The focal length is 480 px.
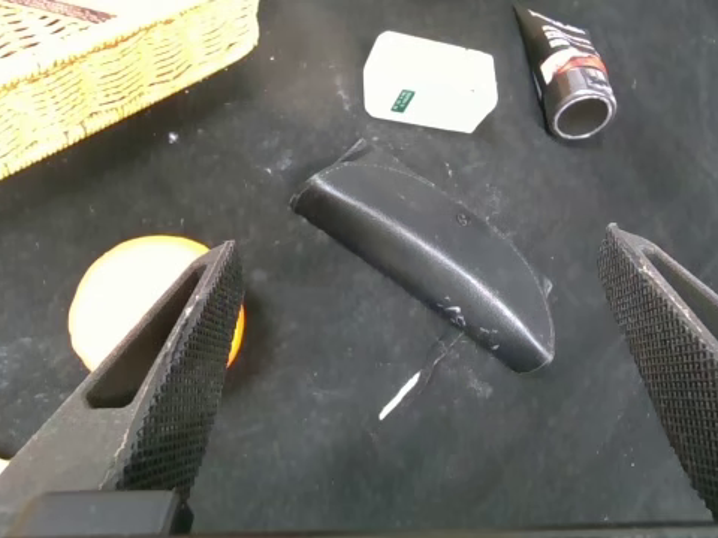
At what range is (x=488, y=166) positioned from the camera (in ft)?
1.138

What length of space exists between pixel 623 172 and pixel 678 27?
8.27 inches

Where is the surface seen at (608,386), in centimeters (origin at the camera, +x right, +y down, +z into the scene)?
(17.1, 8.1, 32.3)

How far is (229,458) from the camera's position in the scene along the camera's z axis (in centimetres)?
24.5

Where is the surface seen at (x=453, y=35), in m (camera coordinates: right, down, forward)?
(0.075, -0.183, 0.372)

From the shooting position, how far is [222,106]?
11.78 inches

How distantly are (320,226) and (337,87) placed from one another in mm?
106

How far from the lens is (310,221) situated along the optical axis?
0.962ft

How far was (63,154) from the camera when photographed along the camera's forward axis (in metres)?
0.265

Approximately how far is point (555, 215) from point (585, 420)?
0.146m

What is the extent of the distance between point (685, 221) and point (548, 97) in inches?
6.39

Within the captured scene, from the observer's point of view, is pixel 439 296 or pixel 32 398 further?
pixel 439 296

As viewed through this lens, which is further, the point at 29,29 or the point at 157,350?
the point at 29,29

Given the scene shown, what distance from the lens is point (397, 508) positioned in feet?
0.853

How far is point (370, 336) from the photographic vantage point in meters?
0.284

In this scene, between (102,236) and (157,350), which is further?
(102,236)

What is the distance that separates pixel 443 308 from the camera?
28.4cm
